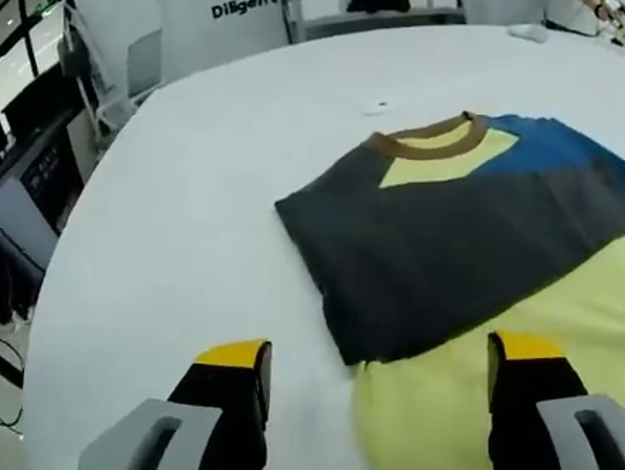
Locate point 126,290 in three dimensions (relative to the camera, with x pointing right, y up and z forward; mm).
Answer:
(-163, -51, 221)

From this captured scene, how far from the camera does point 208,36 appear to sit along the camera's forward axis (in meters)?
1.900

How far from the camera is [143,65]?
4.815ft

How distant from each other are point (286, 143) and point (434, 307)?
0.245m

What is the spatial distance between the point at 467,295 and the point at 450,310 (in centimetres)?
1.5

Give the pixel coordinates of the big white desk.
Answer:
[164, 234]

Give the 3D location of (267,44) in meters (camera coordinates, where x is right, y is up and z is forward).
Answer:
(-0.427, 1.506, 2.066)

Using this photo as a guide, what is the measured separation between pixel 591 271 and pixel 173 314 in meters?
0.296

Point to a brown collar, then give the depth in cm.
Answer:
(430,138), 27.1 cm

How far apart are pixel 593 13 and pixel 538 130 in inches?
60.72

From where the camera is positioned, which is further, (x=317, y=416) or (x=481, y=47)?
(x=481, y=47)

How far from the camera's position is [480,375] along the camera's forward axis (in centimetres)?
12.3

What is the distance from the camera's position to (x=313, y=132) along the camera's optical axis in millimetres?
332

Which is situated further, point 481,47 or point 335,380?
point 481,47

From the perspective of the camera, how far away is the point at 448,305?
15.1 cm

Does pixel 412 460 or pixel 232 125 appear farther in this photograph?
pixel 232 125

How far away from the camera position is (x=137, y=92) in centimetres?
154.4

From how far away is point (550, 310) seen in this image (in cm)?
13.2

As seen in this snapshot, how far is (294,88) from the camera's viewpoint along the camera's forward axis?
45.7 centimetres
